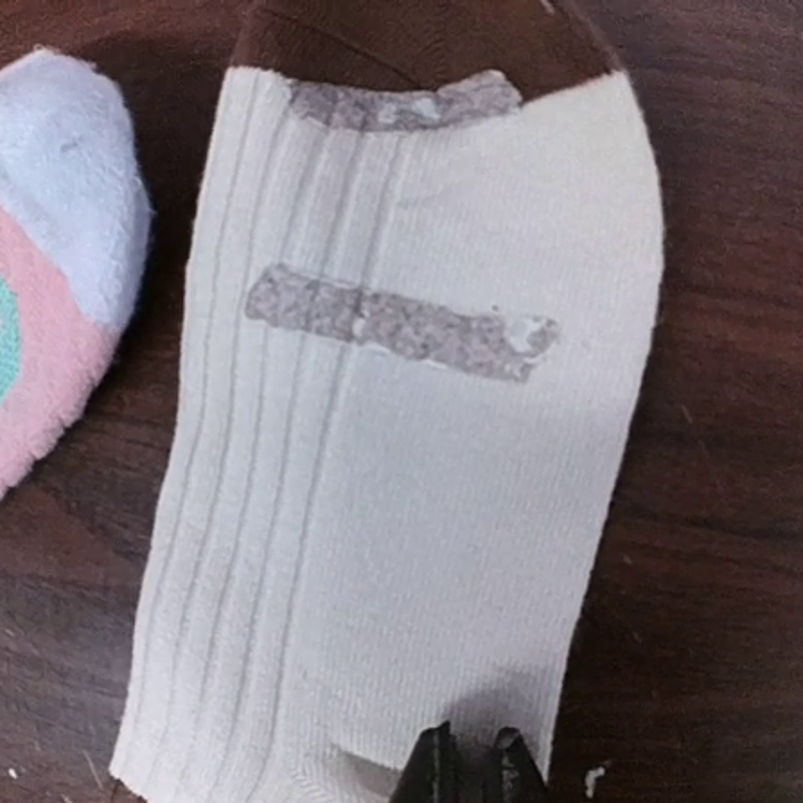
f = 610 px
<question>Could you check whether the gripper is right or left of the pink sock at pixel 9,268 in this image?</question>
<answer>right</answer>
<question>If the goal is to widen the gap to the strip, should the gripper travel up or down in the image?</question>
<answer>down</answer>
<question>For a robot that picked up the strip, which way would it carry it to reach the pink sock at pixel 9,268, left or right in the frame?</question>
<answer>left</answer>
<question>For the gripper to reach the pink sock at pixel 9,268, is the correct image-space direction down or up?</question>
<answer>up</answer>
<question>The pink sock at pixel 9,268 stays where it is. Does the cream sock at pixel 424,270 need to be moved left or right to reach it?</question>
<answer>left</answer>
